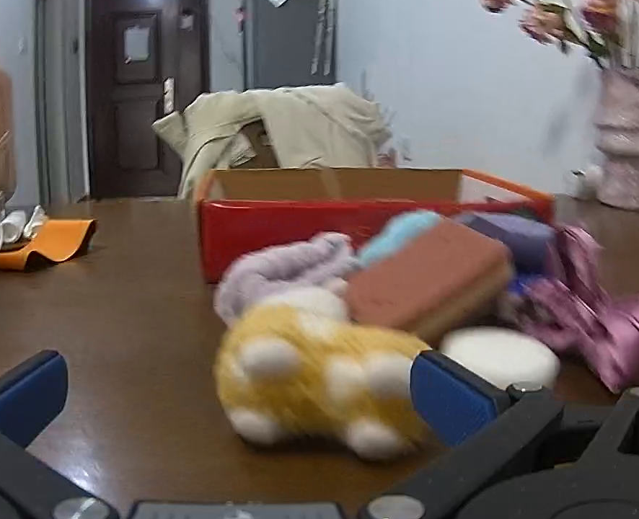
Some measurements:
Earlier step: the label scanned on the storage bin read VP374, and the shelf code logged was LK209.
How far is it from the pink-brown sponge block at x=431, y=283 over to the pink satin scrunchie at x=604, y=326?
10.9 cm
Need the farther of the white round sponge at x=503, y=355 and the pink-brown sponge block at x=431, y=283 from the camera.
the pink-brown sponge block
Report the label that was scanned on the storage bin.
The label scanned on the storage bin was VP374.
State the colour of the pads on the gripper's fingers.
Dark blue
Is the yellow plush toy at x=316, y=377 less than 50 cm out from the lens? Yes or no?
yes
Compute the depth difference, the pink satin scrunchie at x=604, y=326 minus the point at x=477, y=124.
-129.1 cm
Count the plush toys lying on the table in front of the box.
There is one plush toy in front of the box.
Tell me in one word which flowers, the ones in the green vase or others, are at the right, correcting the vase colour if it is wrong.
Pink
